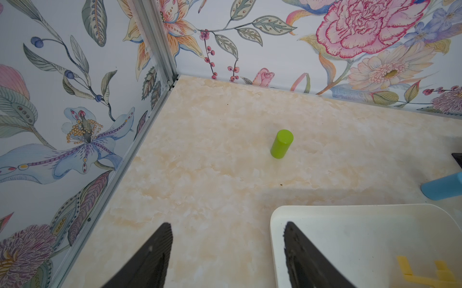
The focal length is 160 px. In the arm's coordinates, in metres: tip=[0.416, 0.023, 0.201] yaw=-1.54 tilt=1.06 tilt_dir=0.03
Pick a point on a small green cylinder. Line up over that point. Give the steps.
Small green cylinder: pixel (284, 137)
Where the gripper would land: (229, 246)
Offset right in the image ≈ 0.100 m
Offset up in the image ≈ 0.154 m
Image right, in the arm's axes = (cos(yaw), sin(yaw)) = (cos(-1.54), sin(-1.54)) = (0.031, -1.000)
Image up, in the arm's axes = (-sin(yaw), cos(yaw)) = (1.000, 0.031)
Move = offset right * image right + offset up * image up = 0.100 * (0.031, -1.000) + 0.154 * (1.000, 0.031) = (0.157, -0.095) m
New position = tip + move = (0.416, 0.023) + (0.157, -0.095) = (0.573, -0.072) m
Length of the move = sqrt(0.157^2 + (-0.095)^2) = 0.184 m
Already lined up (within 0.02 m)? 0.184 >= 0.02, so no
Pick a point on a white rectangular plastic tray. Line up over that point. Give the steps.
White rectangular plastic tray: pixel (360, 236)
Where the gripper would land: (229, 246)
Offset right in the image ≈ 0.209 m
Offset up in the image ≈ 0.013 m
Image right, in the arm's axes = (cos(yaw), sin(yaw)) = (cos(-1.54), sin(-1.54)) = (0.031, -1.000)
Image up, in the arm's axes = (-sin(yaw), cos(yaw)) = (1.000, 0.031)
Move = offset right * image right + offset up * image up = 0.209 * (0.031, -1.000) + 0.013 * (1.000, 0.031) = (0.019, -0.209) m
New position = tip + move = (0.416, 0.023) + (0.019, -0.209) = (0.435, -0.186) m
Length of the move = sqrt(0.019^2 + (-0.209)^2) = 0.210 m
Already lined up (within 0.02 m)? 0.210 >= 0.02, so no
